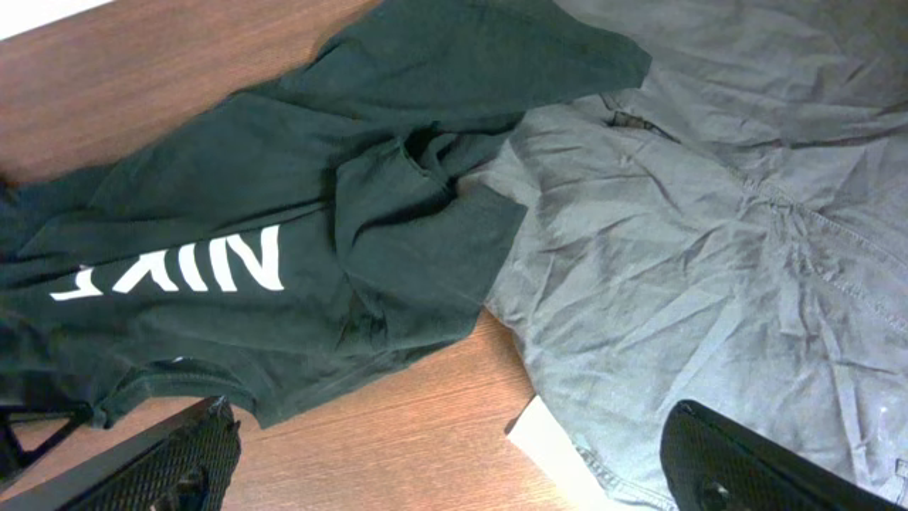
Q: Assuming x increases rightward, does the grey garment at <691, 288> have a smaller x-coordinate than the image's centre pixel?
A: no
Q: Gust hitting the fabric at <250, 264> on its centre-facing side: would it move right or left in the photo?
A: left
